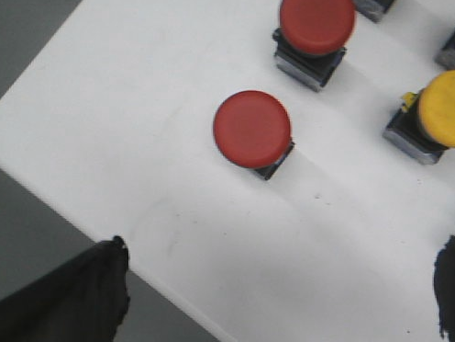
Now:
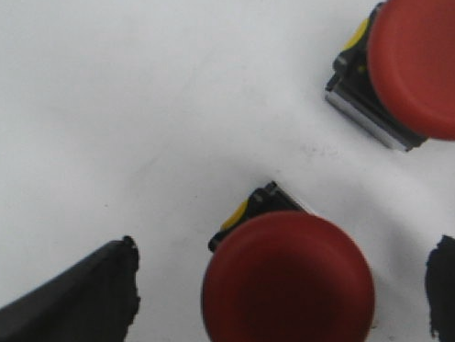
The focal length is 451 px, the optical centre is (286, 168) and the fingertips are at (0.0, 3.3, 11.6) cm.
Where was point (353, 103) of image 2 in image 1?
[288, 60]
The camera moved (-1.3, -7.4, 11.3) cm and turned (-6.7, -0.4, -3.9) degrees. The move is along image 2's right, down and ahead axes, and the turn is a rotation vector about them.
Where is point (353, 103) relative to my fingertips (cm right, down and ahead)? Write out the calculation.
Same point in image 1: (288, 60)
Lens distortion: small
With the camera's turn undone = (288, 60) rotated by (6.7, 0.4, 3.9) degrees = (301, 3)
Shift in y = 3 - 103 = -100 px
Pixels from centre = 3 - 168 = -165 px
Depth = (focal length * move down - pixels from centre * move ahead) / shift = (451 * (-7.4) - (-165) * 11.3) / (-100) = (-3337.4 - (-1864.5)) / (-100) = -1472.9 / (-100) = 14.7 cm
Right of the camera = (x - centre x) * depth / focal length = (353 - 286) * 14.7 / 451 = 2.2 cm
Down from the camera = (y - centre y) * depth / focal length = (103 - 168) * 14.7 / 451 = -2.1 cm
Offset = (right, down, depth) - fingertips = (2.2, -2.1, 14.7) - (0.0, 3.3, 11.6) = (2.2, -5.4, 3.1) cm
Is that point where the fingertips would close? no
